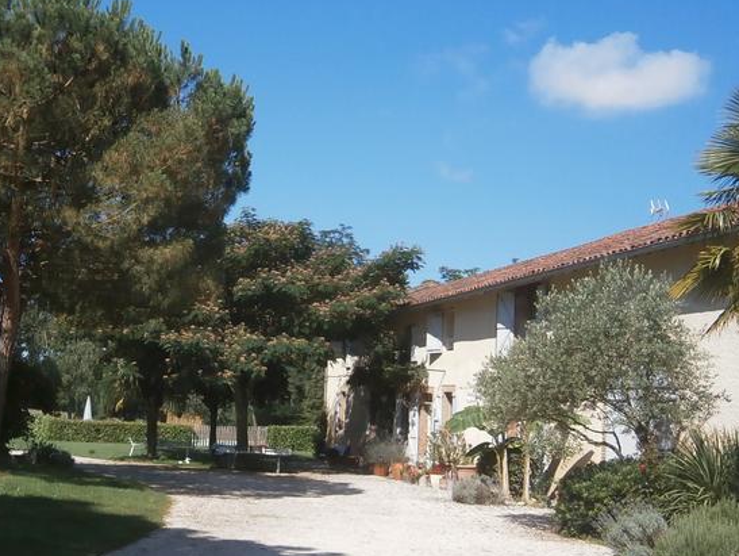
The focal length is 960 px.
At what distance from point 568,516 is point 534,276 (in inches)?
285

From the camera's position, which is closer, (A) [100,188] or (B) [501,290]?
(A) [100,188]

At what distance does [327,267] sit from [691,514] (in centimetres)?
1776

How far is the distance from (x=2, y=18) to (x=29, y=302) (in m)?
6.58

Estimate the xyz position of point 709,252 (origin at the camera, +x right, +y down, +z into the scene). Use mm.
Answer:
(4265, -295, 12952)

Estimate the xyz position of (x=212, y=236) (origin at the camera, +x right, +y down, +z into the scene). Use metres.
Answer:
(-3.23, -0.86, 19.76)

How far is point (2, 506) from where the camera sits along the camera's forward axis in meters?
13.8

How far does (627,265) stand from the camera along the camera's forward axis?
16.0 m

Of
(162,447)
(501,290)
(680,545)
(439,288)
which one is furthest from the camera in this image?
(162,447)

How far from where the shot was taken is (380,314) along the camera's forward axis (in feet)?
91.8

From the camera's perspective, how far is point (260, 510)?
16.8m

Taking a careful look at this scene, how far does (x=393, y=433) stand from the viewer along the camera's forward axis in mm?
29863

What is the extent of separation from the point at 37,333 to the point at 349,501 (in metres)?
26.9

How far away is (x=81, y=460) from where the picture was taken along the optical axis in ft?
94.6

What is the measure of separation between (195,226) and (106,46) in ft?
12.5

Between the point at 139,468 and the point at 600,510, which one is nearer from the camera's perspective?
the point at 600,510

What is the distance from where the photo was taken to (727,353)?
55.0 ft

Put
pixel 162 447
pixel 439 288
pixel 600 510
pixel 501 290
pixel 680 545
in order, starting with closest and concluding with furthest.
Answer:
pixel 680 545 → pixel 600 510 → pixel 501 290 → pixel 439 288 → pixel 162 447

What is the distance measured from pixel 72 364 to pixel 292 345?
2576 cm

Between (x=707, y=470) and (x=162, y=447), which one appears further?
(x=162, y=447)

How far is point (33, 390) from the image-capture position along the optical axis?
21.7 metres

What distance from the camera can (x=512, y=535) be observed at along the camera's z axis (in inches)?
584

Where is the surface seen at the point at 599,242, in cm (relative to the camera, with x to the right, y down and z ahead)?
(493, -72, 2197)
